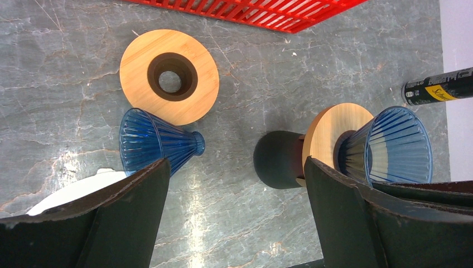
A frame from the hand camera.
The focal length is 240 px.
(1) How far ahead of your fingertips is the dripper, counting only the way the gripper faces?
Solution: ~0.068 metres.
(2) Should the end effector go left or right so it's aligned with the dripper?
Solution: Right.
